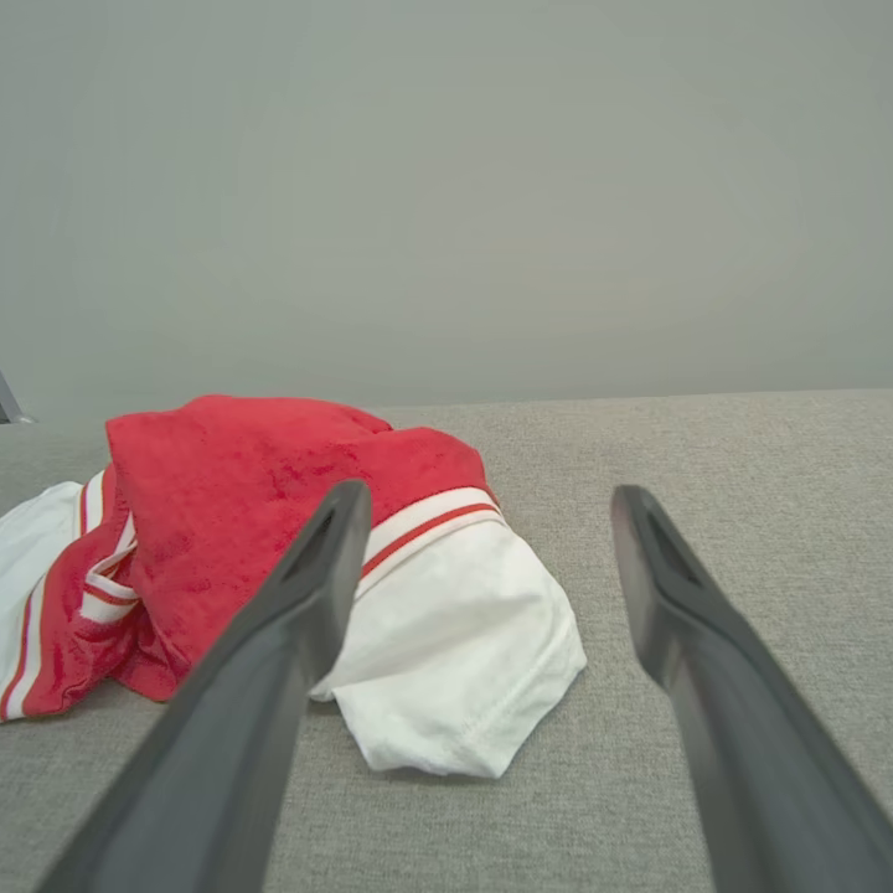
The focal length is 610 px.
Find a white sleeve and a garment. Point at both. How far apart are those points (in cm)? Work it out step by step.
White sleeve: pixel (462, 661), depth: about 22.0 cm
Garment: pixel (87, 597), depth: about 23.8 cm
Difference in the image plane: about 14.9 cm
Depth difference = 23.8 - 22.0 = 1.8 cm
Straight-line distance = sqrt(difference in the image plane^2 + depth difference^2) = sqrt(14.9^2 + 1.8^2) = 15.0 cm
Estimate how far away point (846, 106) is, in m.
0.491
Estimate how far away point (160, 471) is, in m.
0.241
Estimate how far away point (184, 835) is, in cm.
5.5
